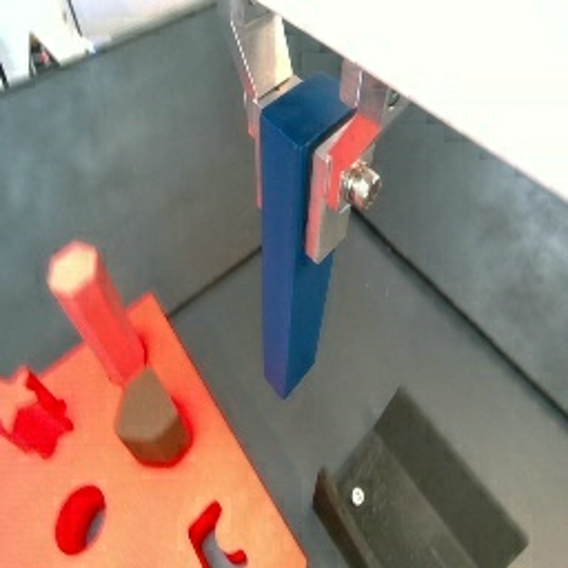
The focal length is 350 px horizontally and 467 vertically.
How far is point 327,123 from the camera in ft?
0.40

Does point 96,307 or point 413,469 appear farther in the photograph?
point 413,469

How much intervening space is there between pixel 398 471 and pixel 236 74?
0.36 meters

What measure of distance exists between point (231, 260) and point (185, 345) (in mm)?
94

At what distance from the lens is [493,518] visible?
0.862 feet

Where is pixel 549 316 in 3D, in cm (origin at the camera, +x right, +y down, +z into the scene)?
(26.4, 2.2, 33.4)

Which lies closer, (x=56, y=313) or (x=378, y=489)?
(x=378, y=489)

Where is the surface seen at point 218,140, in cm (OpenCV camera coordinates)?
(-6.8, -12.6, 40.0)

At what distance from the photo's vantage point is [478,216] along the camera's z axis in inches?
14.76

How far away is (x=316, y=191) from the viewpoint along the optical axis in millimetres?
124

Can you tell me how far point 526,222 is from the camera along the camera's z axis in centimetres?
34.8

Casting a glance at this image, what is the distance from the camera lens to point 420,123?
1.355ft

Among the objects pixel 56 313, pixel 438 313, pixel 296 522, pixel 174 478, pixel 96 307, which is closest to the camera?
pixel 96 307

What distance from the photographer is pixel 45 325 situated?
1.104ft

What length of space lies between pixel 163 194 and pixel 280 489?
0.26m

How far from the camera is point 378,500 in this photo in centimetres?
29.4

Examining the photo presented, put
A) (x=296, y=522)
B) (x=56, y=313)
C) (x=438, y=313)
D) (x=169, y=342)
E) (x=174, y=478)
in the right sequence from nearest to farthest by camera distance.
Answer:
(x=174, y=478), (x=296, y=522), (x=169, y=342), (x=56, y=313), (x=438, y=313)

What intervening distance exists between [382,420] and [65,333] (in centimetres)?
31.6

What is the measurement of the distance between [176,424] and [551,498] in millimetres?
319

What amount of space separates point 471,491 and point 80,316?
0.31 m

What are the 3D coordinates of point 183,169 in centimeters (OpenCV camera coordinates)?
(-10.4, -9.7, 38.4)

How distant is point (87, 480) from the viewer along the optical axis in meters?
0.26
